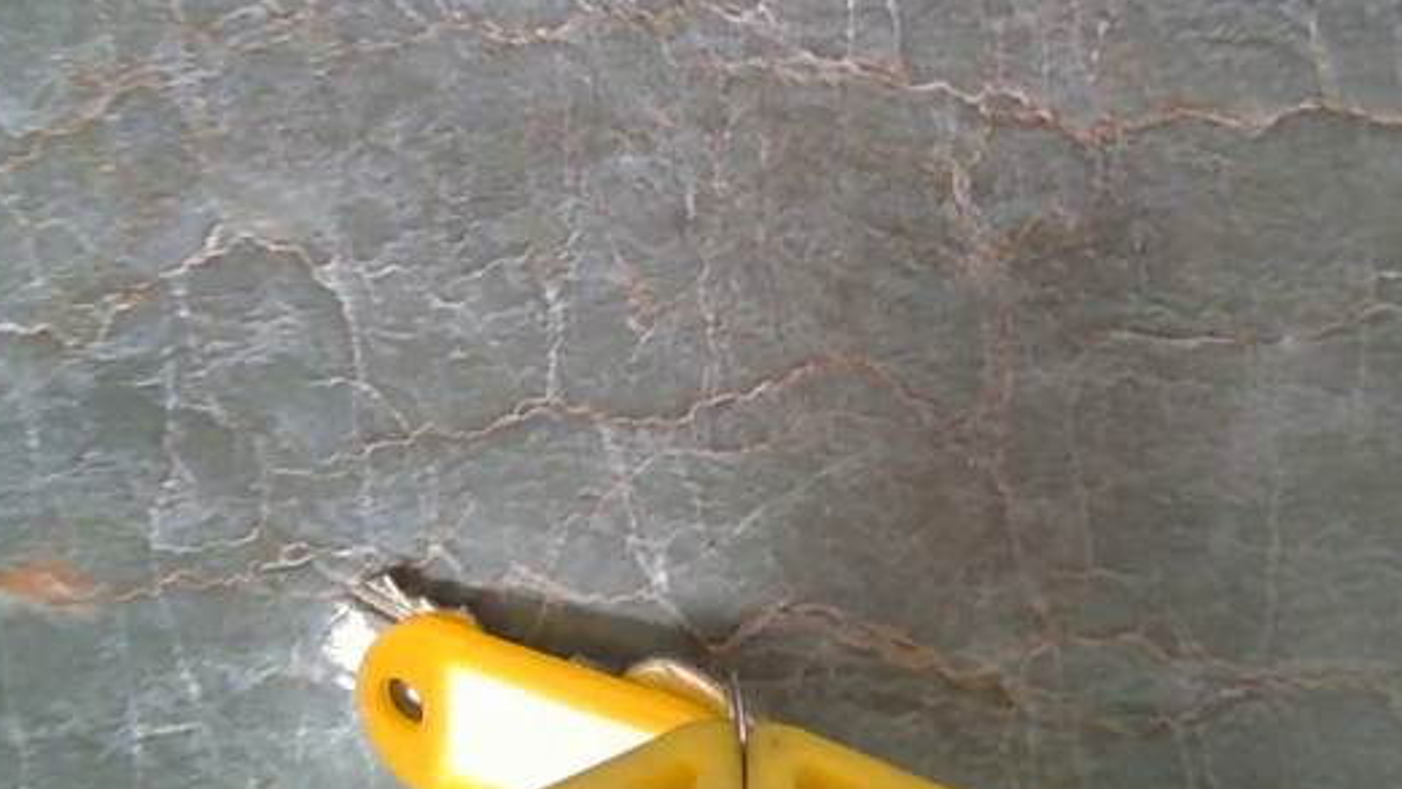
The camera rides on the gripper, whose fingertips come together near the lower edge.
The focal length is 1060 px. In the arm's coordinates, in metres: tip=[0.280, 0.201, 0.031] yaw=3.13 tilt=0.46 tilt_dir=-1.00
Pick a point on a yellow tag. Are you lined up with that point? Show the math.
Yellow tag: at (493, 728)
Spot straight below the gripper: (796, 707)
Error right in the image ≈ -0.032 m
Error up in the image ≈ -0.004 m
Image right, in the arm's axes = (cos(yaw), sin(yaw)) = (cos(3.13), sin(3.13)) = (-1.000, 0.012)
Image up, in the arm's axes = (-sin(yaw), cos(yaw)) = (-0.012, -1.000)
Move = error right × image right + error up × image up = -0.032 × (-1.000, 0.012) + (-0.004) × (-0.012, -1.000) = (0.032, 0.004) m
New position = tip + move = (0.280, 0.201) + (0.032, 0.004) = (0.312, 0.205) m
Length of the move = √(0.032² + 0.004²) = 0.032 m
Lined up (within 0.02 m)? 0.032 ≥ 0.02, so no
